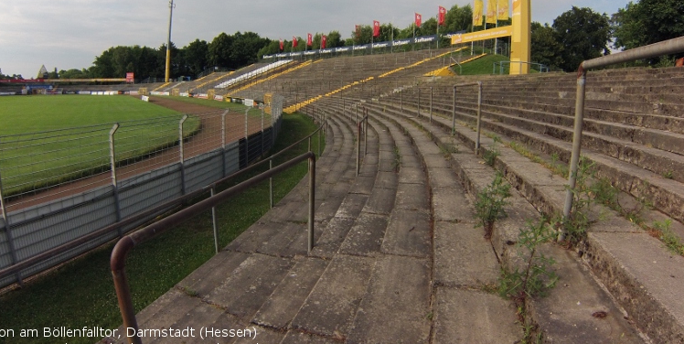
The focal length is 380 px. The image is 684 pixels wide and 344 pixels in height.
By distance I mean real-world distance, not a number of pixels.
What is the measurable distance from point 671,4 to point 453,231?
29.9m

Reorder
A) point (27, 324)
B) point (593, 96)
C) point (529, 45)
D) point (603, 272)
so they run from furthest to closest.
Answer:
point (529, 45) > point (593, 96) > point (27, 324) > point (603, 272)

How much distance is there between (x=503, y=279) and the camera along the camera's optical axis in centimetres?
219

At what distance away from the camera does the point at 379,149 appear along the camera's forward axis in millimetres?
8467

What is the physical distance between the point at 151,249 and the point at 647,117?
253 inches

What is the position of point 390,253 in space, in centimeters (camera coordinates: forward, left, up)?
(288, -36, -61)

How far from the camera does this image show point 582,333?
1.66 m

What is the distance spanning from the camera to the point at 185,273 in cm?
469

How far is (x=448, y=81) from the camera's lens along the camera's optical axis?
64.2 feet

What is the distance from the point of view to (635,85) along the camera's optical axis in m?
6.33

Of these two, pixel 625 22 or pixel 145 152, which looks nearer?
pixel 145 152

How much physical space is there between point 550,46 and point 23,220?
5329cm

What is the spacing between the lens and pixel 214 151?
352 inches

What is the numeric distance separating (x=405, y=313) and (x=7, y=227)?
16.0 feet

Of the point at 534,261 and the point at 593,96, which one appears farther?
the point at 593,96

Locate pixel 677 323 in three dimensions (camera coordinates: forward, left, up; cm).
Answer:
(144, -127, -57)

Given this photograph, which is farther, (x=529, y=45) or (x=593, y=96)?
(x=529, y=45)

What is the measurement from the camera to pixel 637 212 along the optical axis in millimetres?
2459

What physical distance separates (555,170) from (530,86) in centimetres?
828

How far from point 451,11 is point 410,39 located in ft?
76.1

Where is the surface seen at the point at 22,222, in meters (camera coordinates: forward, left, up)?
(4.70, 3.87, -0.61)

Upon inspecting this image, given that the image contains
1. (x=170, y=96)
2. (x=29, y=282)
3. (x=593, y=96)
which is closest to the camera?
(x=29, y=282)

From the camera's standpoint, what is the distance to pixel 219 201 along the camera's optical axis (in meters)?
2.19
